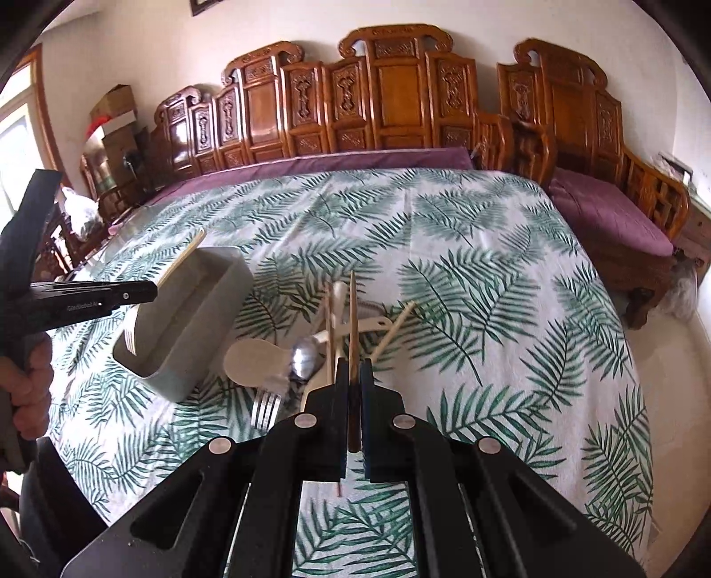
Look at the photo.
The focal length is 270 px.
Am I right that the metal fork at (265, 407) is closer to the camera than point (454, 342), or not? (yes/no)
yes
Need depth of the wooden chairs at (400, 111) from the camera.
Depth: 987 mm.
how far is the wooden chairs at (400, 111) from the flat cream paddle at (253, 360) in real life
They're about 1194 mm apart.
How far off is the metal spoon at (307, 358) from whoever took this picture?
Depth: 246 mm.
